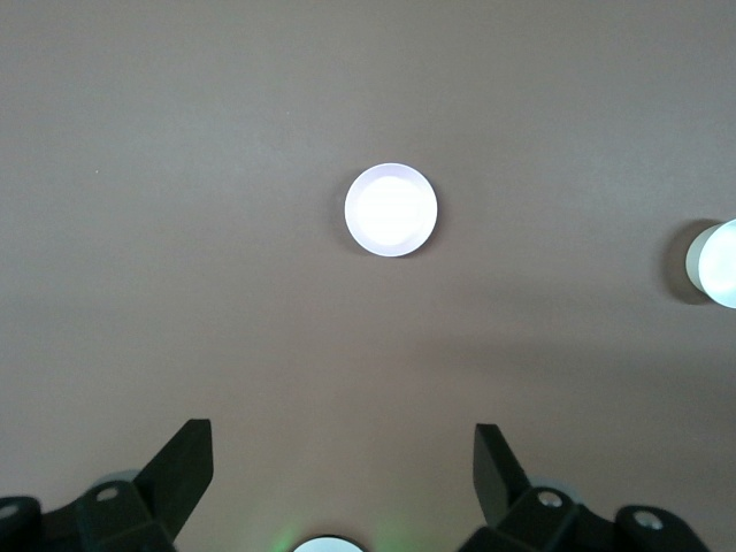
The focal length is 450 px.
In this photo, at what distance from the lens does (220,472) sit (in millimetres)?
688

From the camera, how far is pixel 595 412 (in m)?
0.65

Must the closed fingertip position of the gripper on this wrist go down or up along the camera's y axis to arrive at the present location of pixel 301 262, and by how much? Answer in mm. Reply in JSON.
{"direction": "up", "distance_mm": 88}

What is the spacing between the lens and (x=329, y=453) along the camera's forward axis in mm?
675

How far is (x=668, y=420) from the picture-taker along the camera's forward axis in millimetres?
643

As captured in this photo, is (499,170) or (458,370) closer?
(499,170)

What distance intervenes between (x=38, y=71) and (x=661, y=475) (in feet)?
3.49

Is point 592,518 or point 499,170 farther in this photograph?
point 499,170

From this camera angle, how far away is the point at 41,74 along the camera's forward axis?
2.013 feet

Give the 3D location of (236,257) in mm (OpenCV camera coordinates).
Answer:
(-194, -34, 639)

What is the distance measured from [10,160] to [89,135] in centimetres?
12.3

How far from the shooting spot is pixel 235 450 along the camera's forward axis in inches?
26.84

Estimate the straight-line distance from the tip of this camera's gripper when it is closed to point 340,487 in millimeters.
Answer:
578

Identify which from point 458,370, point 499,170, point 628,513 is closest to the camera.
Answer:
point 628,513

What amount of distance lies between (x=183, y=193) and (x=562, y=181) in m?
0.53

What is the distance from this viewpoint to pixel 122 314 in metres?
0.66

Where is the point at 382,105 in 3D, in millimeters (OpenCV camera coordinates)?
(15, -238, 601)

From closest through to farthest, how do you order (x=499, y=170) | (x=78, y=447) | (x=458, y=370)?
(x=499, y=170), (x=458, y=370), (x=78, y=447)

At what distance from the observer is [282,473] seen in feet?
2.24

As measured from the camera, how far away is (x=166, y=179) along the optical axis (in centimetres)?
62.7

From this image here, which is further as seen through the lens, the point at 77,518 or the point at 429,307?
the point at 429,307

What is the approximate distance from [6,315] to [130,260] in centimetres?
21.7

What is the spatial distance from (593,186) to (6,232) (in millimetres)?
842

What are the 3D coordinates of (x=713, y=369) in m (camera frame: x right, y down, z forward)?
(0.487, 0.126, 0.629)

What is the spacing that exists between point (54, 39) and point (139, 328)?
414 millimetres

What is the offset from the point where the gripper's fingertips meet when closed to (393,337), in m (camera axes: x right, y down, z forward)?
(0.043, 0.019, 0.482)

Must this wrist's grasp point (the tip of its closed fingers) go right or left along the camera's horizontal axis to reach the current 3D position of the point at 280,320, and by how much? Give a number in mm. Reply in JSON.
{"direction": "left", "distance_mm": 123}
